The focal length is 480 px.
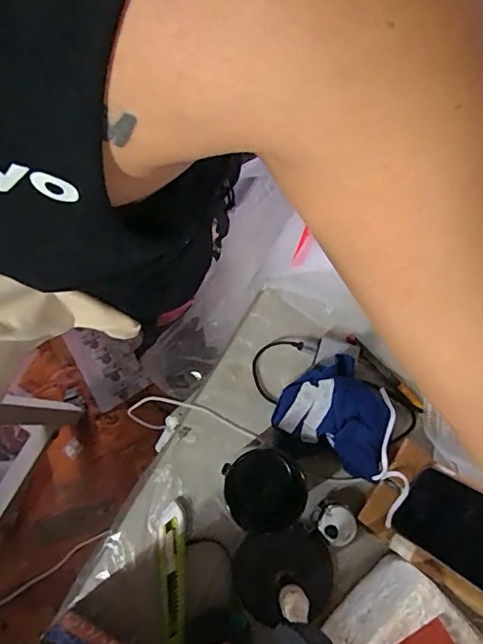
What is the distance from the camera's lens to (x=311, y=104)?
0.490 feet

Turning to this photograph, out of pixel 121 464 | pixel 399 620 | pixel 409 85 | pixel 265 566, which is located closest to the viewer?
pixel 409 85

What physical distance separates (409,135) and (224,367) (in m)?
0.468

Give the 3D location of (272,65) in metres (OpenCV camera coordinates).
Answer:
(0.009, -0.077, 0.144)

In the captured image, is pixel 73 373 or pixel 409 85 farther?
pixel 73 373

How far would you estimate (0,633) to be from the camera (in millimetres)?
1244

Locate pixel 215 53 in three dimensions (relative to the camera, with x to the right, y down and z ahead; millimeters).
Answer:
(-8, -83, 148)

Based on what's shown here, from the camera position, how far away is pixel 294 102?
0.151m

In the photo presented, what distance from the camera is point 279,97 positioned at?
5.95 inches

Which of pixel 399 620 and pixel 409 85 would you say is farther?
pixel 399 620

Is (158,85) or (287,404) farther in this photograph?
(287,404)

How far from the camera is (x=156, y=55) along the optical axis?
15.7 cm

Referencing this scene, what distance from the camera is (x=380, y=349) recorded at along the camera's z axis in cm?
59.0

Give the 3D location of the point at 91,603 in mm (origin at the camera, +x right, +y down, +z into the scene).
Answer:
(-168, 317, 539)

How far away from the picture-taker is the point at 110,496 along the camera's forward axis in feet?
4.305

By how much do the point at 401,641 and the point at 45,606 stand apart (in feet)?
4.024

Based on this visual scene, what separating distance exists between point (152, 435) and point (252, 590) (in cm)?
90.6

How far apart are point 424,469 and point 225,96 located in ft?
1.612

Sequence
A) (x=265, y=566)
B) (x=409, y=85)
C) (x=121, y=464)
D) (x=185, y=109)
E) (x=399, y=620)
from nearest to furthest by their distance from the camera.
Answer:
(x=409, y=85), (x=185, y=109), (x=399, y=620), (x=265, y=566), (x=121, y=464)

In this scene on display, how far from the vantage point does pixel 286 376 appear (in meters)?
0.582

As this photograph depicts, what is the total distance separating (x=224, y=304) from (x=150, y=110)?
2.248ft

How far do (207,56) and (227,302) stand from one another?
710 millimetres

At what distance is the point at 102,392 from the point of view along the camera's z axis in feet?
4.453
